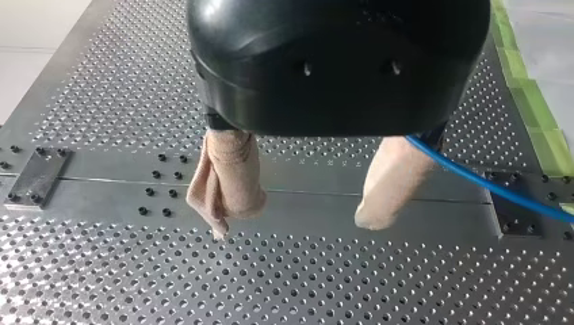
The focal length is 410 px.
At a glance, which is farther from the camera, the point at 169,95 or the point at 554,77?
the point at 554,77

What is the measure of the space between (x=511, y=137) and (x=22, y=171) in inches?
27.45

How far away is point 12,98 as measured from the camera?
165.7 cm

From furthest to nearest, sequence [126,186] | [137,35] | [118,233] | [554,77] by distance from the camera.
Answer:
[137,35] → [554,77] → [126,186] → [118,233]

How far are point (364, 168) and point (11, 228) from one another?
45.2 cm

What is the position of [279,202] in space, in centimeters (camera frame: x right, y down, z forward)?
(-1.6, 3.5, 52.9)

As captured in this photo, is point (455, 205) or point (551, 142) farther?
point (551, 142)

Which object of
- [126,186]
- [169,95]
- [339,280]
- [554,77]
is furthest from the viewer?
[554,77]

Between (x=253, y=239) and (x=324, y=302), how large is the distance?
0.114 m

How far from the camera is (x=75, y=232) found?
504 mm

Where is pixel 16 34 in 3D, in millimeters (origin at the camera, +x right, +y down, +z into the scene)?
(-1204, -616, 1799)

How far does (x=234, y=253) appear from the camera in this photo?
488mm

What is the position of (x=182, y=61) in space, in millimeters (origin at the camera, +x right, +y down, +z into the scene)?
(-193, -200, 726)

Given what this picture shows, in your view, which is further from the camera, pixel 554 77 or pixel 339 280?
pixel 554 77

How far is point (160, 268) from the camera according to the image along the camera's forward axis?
1.563 feet

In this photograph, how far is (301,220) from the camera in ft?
1.681

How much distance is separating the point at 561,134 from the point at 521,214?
0.207 m

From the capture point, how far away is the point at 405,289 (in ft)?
1.502

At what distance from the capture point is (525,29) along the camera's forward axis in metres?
0.806

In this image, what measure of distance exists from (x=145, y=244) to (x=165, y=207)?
0.179 feet

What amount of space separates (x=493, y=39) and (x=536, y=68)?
97mm

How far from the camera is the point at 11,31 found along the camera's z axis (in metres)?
1.789

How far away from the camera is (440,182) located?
536 millimetres
